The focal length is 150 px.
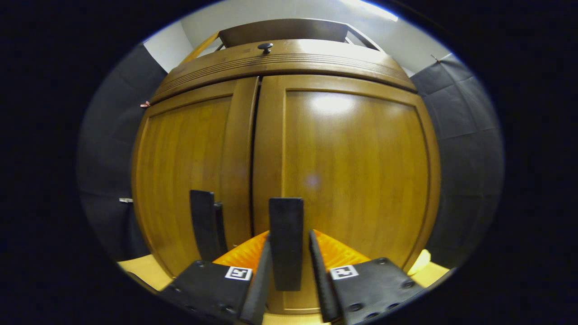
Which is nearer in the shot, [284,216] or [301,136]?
[284,216]

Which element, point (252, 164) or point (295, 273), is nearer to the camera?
point (295, 273)

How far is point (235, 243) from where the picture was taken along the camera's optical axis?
0.469 feet

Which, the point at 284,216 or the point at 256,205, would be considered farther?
the point at 256,205

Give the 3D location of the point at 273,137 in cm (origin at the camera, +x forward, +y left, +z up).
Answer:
(15.6, 1.8, 3.6)

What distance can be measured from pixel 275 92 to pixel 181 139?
0.151 meters

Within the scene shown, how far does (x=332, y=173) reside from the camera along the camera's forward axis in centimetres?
15.1

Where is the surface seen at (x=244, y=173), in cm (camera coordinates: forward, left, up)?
(15.3, 4.9, -0.9)

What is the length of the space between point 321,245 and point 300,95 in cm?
18.5

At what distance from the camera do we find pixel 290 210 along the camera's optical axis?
0.388 ft

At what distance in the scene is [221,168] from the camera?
0.155 metres

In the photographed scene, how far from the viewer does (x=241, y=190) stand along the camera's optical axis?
0.495 feet

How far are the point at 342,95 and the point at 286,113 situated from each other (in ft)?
0.264

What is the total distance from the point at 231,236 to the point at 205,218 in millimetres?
49

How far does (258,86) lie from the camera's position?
17.0cm

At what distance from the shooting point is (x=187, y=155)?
15.8cm

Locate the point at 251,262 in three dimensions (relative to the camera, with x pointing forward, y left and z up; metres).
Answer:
(0.078, 0.027, -0.077)

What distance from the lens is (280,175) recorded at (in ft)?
0.497

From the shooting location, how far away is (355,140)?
15.3 centimetres

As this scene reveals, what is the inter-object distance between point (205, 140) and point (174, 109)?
112mm

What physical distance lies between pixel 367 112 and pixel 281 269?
22.5cm
